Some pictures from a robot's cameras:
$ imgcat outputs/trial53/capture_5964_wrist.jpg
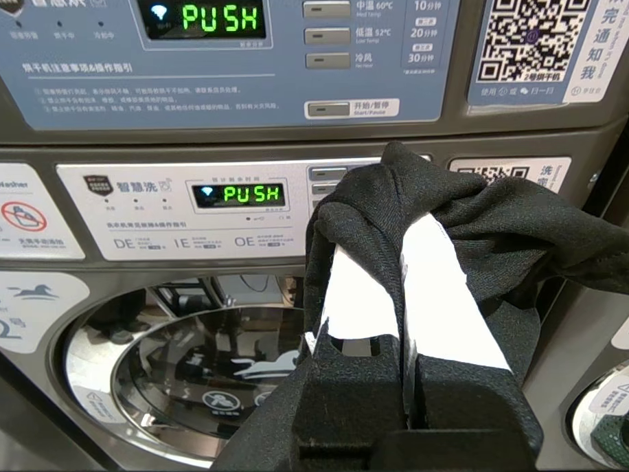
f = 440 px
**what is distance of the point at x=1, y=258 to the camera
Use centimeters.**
Approx. 41.8cm

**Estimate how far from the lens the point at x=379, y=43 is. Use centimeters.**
Approx. 26.7cm

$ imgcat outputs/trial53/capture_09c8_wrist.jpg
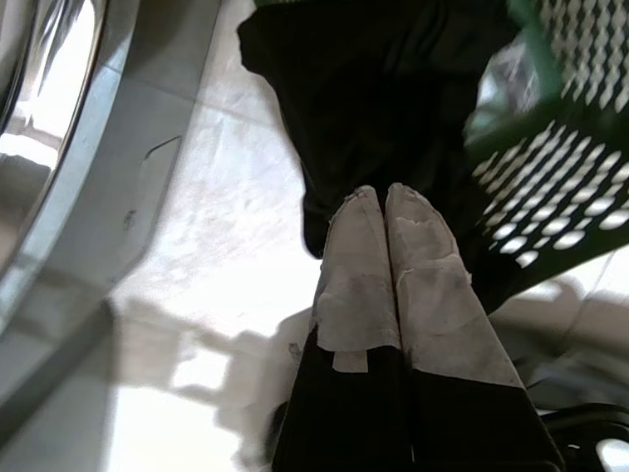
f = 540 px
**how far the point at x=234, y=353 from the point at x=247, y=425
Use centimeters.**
Approx. 12.1cm

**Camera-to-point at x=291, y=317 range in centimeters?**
Approx. 76.1cm

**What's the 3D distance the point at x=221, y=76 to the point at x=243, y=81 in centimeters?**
Approx. 3.0cm

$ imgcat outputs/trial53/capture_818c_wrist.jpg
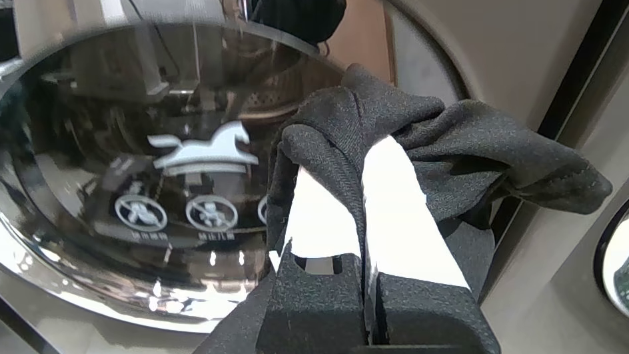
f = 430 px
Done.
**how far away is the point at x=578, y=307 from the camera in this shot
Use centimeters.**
Approx. 61.6cm

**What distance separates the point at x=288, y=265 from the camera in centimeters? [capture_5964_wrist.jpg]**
Approx. 41.3cm

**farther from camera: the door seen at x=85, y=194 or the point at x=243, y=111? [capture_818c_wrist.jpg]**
The door seen at x=85, y=194

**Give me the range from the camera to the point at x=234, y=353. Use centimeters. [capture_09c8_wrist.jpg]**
Approx. 79.3cm

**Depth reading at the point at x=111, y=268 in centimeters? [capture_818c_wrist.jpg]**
Approx. 53.7cm

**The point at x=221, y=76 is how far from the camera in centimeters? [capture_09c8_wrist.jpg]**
Approx. 63.2cm

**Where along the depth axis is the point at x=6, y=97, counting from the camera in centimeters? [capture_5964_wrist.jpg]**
Approx. 29.9cm

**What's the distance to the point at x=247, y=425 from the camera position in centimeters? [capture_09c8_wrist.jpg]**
Approx. 82.5cm

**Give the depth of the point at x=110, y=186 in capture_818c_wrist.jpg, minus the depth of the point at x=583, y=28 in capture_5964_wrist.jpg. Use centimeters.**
16.2cm

